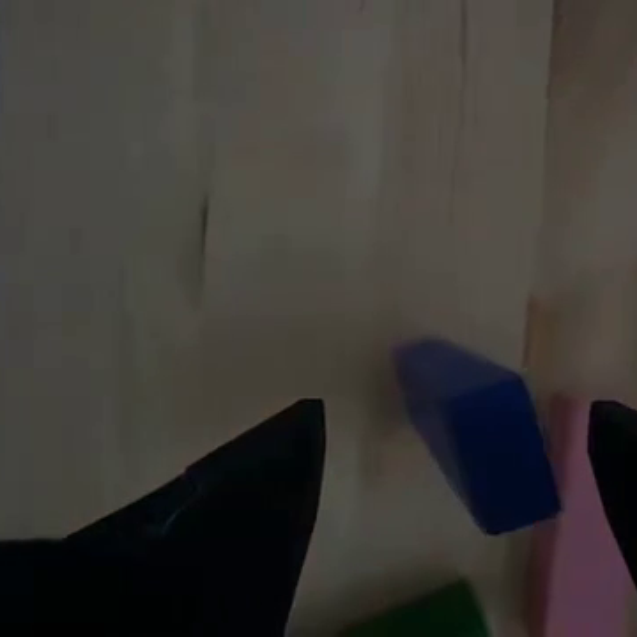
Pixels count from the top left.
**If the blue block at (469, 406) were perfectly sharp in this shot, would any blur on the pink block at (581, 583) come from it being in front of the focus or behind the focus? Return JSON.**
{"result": "behind the focus"}

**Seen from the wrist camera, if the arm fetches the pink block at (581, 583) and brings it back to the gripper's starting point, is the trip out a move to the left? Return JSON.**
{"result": "no"}

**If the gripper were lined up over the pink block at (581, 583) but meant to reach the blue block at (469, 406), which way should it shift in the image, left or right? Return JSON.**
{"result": "left"}

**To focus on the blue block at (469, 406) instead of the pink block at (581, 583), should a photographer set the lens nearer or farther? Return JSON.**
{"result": "nearer"}

